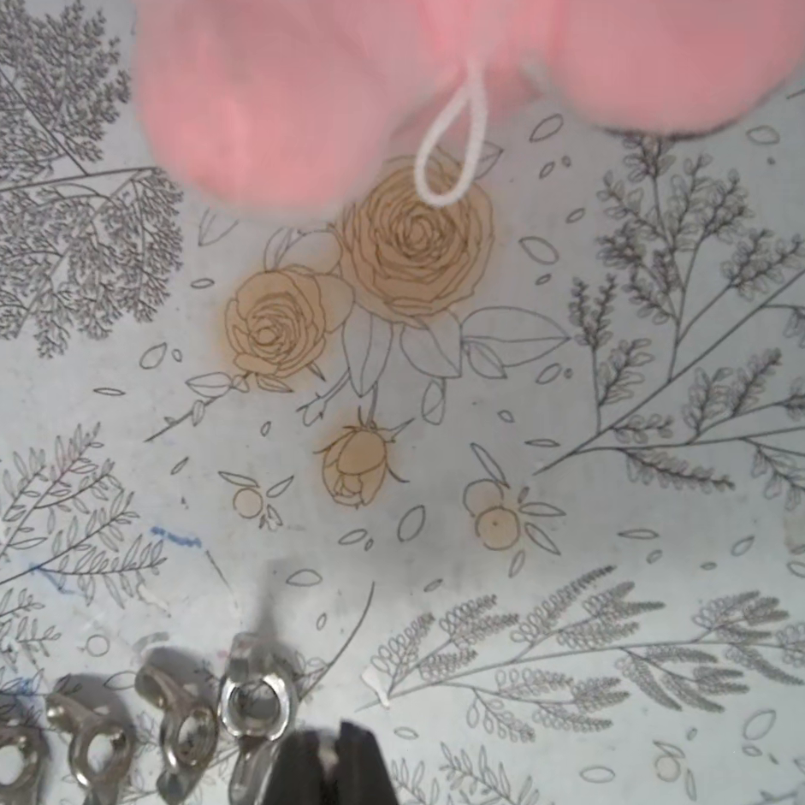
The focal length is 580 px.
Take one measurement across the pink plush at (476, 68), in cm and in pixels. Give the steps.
True span ≈ 8.7 cm
Opposite edges: (133, 68), (792, 68)
Span in the image = 792 - 133 = 659 px
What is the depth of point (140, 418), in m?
0.15
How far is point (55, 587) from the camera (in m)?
0.16
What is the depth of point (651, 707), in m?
0.14
